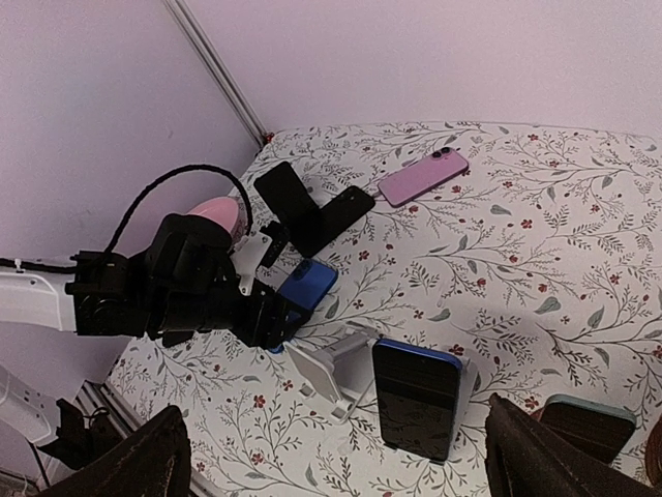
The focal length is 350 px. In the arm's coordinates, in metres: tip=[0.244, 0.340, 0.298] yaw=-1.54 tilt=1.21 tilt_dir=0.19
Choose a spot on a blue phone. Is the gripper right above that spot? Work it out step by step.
Blue phone: at (417, 378)
Going straight down, the gripper lands at: (448, 474)
Gap right in the picture: about 0.000 m
Gap up in the picture: about 0.068 m
Picture right, in the arm's axes = (cos(yaw), sin(yaw)) = (cos(-1.54), sin(-1.54)) = (0.031, -1.000)
Picture up, in the arm's axes = (-sin(yaw), cos(yaw)) = (1.000, 0.031)
Move = gap right * picture right + gap up * picture up = 0.000 * (0.031, -1.000) + 0.068 * (1.000, 0.031) = (0.068, 0.002) m
Target = tip + move = (0.244, 0.340) + (0.068, 0.002) = (0.312, 0.342) m
Length of the move = sqrt(0.068^2 + 0.002^2) = 0.068 m
Lined up (within 0.02 m)? 0.068 >= 0.02, so no
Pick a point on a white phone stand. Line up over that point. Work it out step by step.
White phone stand: at (338, 393)
Going straight down, the gripper lands at: (448, 474)
Gap right in the picture: about -0.093 m
Gap up in the picture: about 0.091 m
Picture right, in the arm's axes = (cos(yaw), sin(yaw)) = (cos(-1.54), sin(-1.54)) = (0.031, -1.000)
Picture up, in the arm's axes = (-sin(yaw), cos(yaw)) = (1.000, 0.031)
Move = gap right * picture right + gap up * picture up = -0.093 * (0.031, -1.000) + 0.091 * (1.000, 0.031) = (0.088, 0.096) m
Target = tip + move = (0.244, 0.340) + (0.088, 0.096) = (0.332, 0.436) m
Length of the move = sqrt(0.088^2 + 0.096^2) = 0.130 m
Lined up already (within 0.02 m)? 0.130 >= 0.02, so no
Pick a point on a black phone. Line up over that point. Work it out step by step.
Black phone: at (596, 429)
Going straight down, the gripper lands at: (448, 474)
Gap right in the picture: about 0.120 m
Gap up in the picture: about -0.004 m
Picture right, in the arm's axes = (cos(yaw), sin(yaw)) = (cos(-1.54), sin(-1.54)) = (0.031, -1.000)
Picture up, in the arm's axes = (-sin(yaw), cos(yaw)) = (1.000, 0.031)
Move = gap right * picture right + gap up * picture up = 0.120 * (0.031, -1.000) + (-0.004) * (1.000, 0.031) = (0.000, -0.120) m
Target = tip + move = (0.244, 0.340) + (0.000, -0.120) = (0.244, 0.220) m
Length of the move = sqrt(0.000^2 + (-0.120)^2) = 0.120 m
Lined up already (within 0.02 m)? 0.120 >= 0.02, so no
